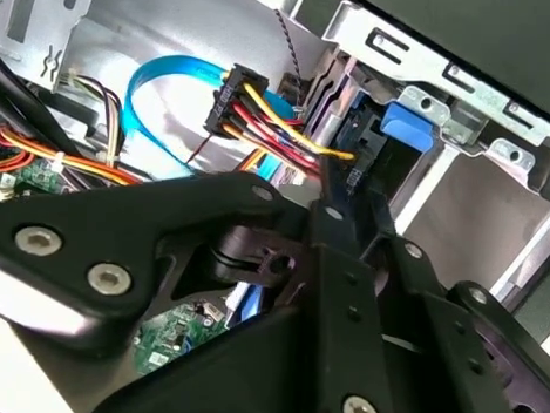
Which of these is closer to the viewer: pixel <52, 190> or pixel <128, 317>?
Pixel <128, 317>.
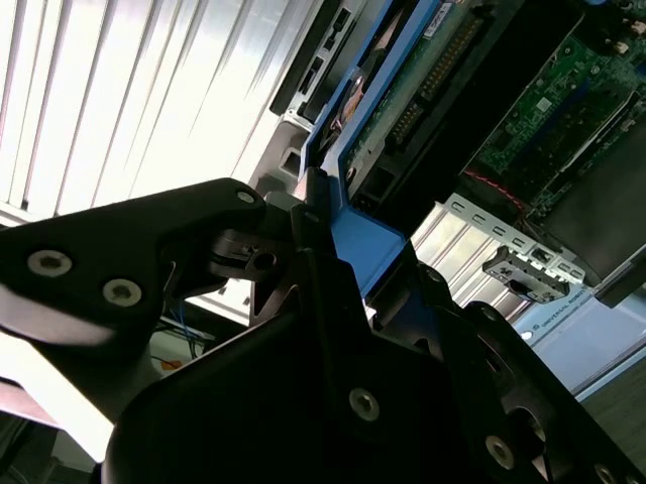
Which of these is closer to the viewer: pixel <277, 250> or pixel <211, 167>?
Pixel <277, 250>.
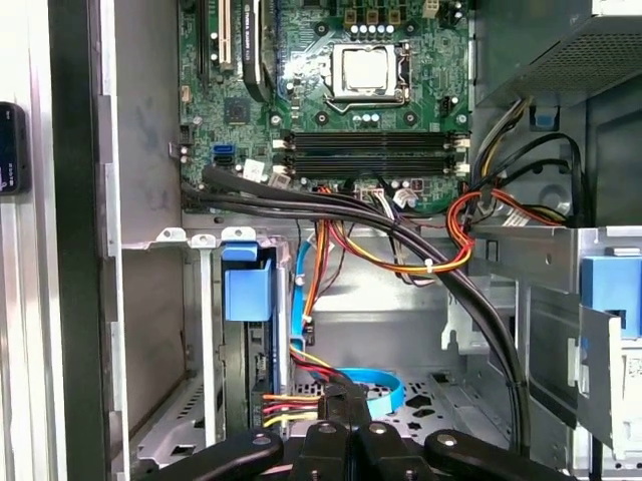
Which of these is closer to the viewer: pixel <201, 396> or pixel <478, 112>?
Pixel <201, 396>.
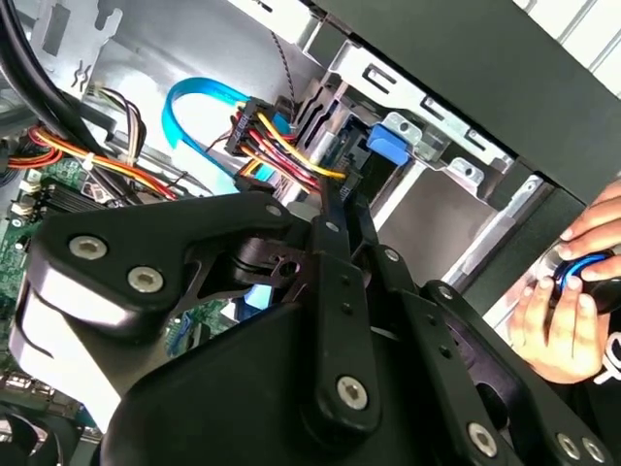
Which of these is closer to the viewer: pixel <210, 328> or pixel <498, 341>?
Pixel <498, 341>.
